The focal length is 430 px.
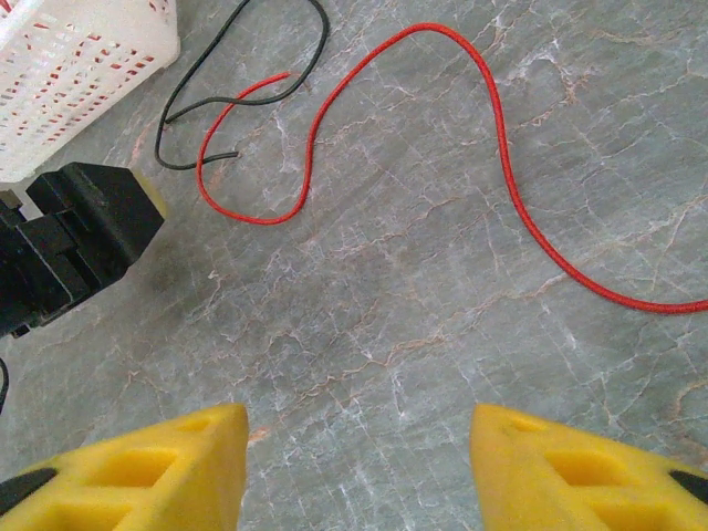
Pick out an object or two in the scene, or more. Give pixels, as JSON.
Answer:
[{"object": "thin red cable", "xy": [503, 166]}]

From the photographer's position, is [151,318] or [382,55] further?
[151,318]

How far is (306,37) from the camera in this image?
0.272 m

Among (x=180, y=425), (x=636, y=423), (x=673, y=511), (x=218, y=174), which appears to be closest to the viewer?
(x=673, y=511)

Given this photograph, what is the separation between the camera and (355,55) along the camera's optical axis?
0.248m

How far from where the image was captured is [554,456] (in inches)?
2.76

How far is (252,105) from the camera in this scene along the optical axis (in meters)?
0.288

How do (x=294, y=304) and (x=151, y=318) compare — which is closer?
(x=294, y=304)

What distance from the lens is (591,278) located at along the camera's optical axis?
6.47 inches

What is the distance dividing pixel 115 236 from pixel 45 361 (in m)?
0.227

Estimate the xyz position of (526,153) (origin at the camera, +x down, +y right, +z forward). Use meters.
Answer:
(-0.047, 0.072, 0.186)

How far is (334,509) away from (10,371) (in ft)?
1.239

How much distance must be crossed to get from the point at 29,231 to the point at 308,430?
16.3 centimetres

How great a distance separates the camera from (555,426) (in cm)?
7.9

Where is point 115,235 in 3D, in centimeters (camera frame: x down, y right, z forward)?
(-1.4, -12.9, 22.9)

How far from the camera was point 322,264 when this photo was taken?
23.3 centimetres

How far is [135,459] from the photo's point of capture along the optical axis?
0.234 ft

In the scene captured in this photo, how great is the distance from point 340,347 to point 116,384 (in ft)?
0.647
